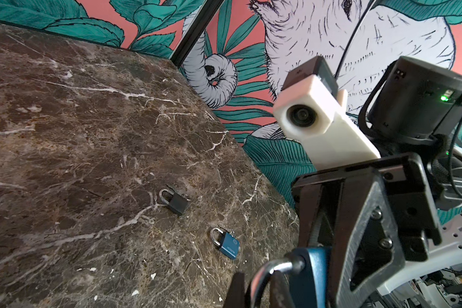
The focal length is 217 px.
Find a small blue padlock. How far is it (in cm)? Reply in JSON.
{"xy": [227, 246], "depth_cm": 39.4}
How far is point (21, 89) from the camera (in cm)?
31.2
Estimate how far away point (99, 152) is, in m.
0.340
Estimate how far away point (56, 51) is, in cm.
39.8
